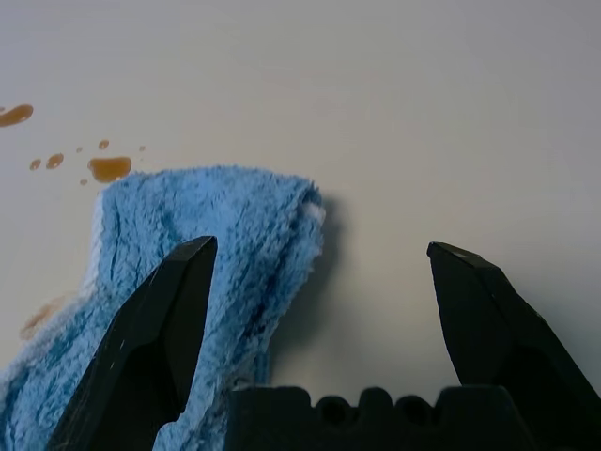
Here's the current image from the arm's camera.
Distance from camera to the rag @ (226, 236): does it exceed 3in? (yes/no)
yes

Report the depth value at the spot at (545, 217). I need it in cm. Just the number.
16.3

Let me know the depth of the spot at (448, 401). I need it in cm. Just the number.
6.0

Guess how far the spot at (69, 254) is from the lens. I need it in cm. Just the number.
22.2

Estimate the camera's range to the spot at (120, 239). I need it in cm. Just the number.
16.9

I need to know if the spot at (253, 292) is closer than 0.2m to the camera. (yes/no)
yes

